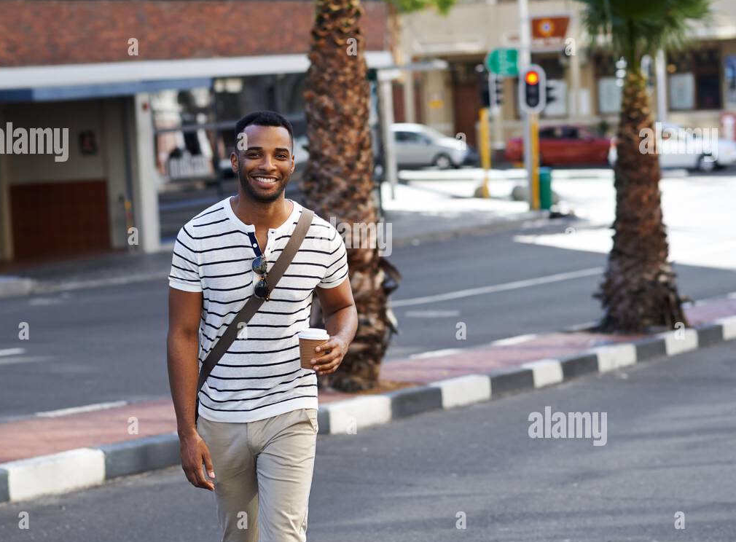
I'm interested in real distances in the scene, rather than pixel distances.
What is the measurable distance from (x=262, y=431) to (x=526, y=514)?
2851 mm

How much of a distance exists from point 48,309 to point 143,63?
7.93m

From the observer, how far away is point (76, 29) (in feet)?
79.3

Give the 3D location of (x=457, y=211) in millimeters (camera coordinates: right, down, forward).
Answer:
(1885, -1244, 31895)

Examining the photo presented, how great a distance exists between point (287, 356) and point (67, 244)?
22.0 m

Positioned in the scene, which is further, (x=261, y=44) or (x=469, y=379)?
(x=261, y=44)

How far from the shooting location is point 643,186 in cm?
1413

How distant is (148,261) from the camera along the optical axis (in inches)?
940

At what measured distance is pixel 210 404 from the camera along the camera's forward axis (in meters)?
5.10

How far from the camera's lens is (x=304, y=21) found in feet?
93.5

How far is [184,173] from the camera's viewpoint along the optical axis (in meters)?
26.5

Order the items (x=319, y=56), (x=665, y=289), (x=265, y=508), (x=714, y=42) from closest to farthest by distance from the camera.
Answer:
(x=265, y=508) < (x=319, y=56) < (x=665, y=289) < (x=714, y=42)

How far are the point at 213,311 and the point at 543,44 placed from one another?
2777cm

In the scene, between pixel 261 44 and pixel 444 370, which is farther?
pixel 261 44

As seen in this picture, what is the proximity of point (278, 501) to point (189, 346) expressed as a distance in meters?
0.60

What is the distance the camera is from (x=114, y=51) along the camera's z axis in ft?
81.1

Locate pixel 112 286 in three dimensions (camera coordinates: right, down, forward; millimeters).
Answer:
(-3559, 218, 21168)

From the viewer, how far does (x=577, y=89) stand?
54.8 m

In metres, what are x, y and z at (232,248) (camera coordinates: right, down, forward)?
(-0.45, -0.07, 5.03)

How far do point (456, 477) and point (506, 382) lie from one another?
310cm

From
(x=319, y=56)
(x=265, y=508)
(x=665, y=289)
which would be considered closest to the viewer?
(x=265, y=508)

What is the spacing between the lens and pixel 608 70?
54901mm
